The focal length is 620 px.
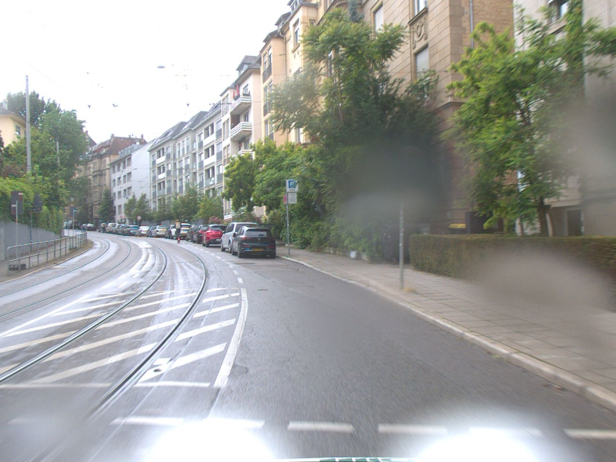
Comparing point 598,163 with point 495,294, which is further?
point 598,163

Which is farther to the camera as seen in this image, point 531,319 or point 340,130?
point 340,130

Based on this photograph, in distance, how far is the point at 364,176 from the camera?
23180 millimetres

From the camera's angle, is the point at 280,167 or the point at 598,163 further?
the point at 280,167

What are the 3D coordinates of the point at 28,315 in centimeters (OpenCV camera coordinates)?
(-566, 163, 1289)

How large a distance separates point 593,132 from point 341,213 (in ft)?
47.9

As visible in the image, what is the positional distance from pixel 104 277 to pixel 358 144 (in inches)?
418

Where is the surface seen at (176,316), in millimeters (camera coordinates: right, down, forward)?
(-2410, 1495, 11572)

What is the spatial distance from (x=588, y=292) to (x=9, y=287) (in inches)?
679

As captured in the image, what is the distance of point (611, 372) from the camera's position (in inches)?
240

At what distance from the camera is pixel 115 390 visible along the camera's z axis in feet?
21.3

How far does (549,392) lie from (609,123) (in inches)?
374

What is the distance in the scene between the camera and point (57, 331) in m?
10.6

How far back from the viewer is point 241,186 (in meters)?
43.0

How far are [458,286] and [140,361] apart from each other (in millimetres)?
8755

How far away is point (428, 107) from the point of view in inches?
1057

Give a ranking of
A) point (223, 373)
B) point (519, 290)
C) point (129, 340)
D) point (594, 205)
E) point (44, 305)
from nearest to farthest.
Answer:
1. point (223, 373)
2. point (129, 340)
3. point (519, 290)
4. point (594, 205)
5. point (44, 305)

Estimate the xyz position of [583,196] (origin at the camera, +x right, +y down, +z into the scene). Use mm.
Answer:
(6398, -758, 14134)

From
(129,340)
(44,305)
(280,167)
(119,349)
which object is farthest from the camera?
(280,167)

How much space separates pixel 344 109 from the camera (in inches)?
1168

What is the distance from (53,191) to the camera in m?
47.2

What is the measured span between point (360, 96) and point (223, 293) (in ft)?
51.5

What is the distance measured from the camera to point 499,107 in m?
15.7
